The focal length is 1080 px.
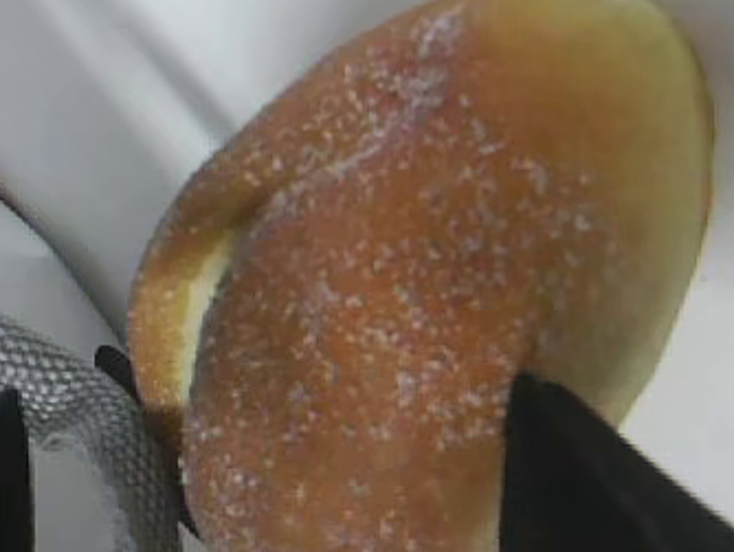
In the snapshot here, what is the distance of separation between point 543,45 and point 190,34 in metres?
0.111

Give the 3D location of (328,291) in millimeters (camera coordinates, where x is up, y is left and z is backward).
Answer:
(-2, 5, -129)

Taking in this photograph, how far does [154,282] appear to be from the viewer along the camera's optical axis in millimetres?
159

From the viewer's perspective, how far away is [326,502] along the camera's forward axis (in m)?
0.137

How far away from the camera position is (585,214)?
0.126 m

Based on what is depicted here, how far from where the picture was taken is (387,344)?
0.127 metres

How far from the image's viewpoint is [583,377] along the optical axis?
13.1cm

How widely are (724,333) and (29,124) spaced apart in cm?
19.1

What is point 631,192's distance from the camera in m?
0.129

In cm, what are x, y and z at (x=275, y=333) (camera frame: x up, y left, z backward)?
(-0.7, 1.1, -13.5)

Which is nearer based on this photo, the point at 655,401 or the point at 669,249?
the point at 669,249

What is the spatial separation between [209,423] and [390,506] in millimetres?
29

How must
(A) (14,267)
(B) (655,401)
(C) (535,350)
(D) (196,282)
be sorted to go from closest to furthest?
(C) (535,350)
(D) (196,282)
(B) (655,401)
(A) (14,267)

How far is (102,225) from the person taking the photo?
0.917 ft

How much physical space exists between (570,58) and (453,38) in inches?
0.54

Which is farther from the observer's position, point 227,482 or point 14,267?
point 14,267

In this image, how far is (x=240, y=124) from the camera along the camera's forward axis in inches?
8.76

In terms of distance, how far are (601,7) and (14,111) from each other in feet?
0.641

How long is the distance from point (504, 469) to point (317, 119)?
0.163 ft

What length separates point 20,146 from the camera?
0.291 metres

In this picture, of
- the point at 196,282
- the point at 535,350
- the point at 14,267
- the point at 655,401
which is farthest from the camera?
the point at 14,267

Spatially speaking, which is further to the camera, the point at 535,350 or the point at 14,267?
the point at 14,267

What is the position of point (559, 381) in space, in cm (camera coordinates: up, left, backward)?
(-1.2, -2.2, -12.9)
